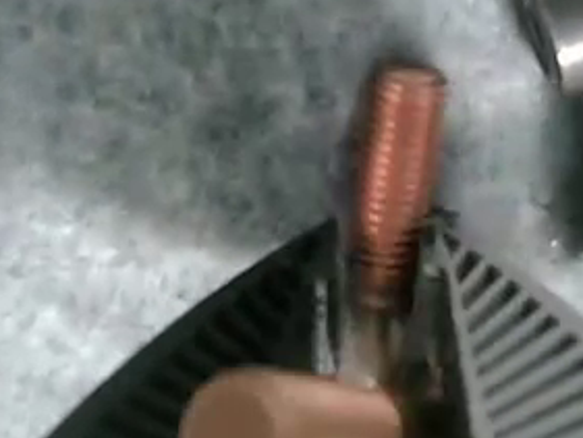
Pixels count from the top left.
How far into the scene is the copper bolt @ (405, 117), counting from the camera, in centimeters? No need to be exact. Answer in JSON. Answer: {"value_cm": 11}
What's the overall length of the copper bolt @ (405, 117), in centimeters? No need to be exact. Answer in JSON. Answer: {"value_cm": 3}
